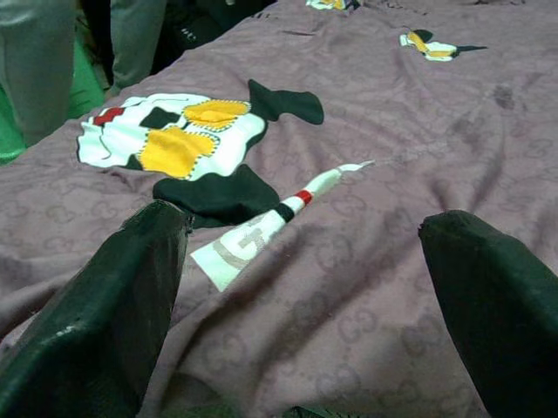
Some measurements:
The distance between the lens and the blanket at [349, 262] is 14.9 cm.
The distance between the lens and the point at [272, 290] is 14.1 cm.
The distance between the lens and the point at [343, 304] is 14.4 cm.
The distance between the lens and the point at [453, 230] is 8.5 cm.
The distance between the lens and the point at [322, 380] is 13.4 cm.
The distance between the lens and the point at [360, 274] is 14.8 cm.
